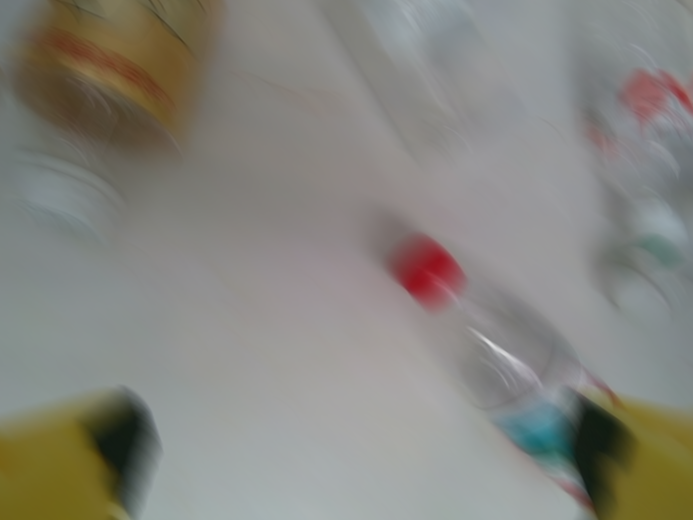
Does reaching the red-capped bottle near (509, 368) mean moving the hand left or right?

right

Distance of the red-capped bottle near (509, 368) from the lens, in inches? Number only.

11

